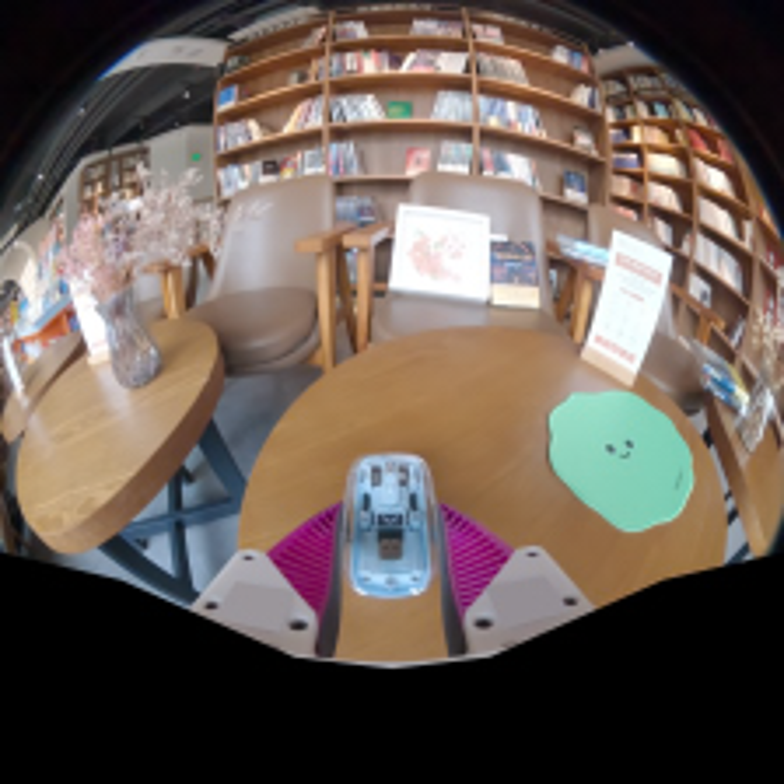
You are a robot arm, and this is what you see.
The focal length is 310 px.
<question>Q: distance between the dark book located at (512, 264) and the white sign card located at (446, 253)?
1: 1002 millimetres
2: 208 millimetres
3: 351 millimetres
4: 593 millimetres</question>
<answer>2: 208 millimetres</answer>
